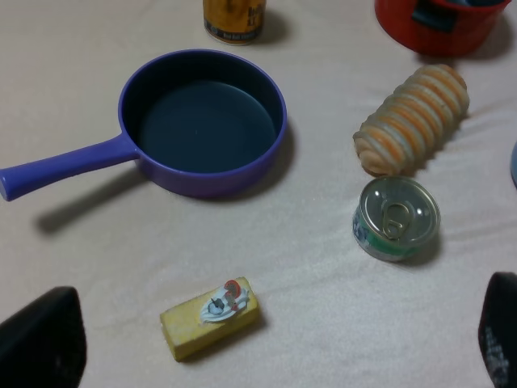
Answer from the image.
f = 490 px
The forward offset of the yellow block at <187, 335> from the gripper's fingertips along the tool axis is 6 inches.
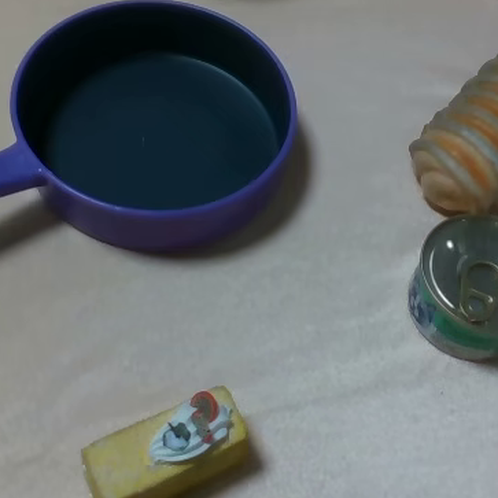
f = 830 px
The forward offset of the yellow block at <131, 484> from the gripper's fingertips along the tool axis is 6 inches.
